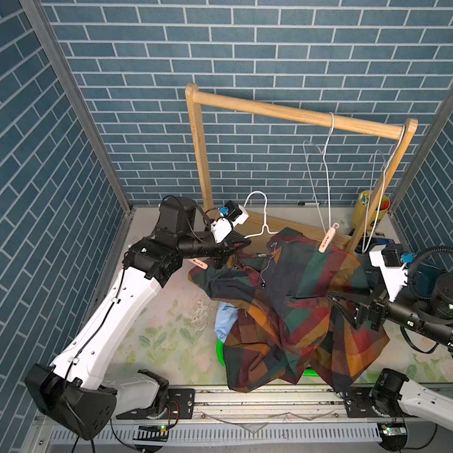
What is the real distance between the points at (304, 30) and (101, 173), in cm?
85.3
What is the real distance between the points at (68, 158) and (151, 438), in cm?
84.3
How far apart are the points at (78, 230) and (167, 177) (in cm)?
39.2
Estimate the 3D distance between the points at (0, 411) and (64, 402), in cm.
45.5
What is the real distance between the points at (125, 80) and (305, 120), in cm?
59.9
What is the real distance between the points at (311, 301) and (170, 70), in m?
0.776
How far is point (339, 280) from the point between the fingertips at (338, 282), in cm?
5.0
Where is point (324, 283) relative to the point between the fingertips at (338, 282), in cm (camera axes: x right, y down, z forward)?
-1.4, 1.3, 5.3
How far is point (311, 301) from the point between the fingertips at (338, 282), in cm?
8.8
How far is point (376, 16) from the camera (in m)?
0.734
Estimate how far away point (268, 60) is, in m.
0.820
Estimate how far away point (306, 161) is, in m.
1.115
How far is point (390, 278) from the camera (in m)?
0.462
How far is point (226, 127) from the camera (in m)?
0.986
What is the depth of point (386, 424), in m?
0.737
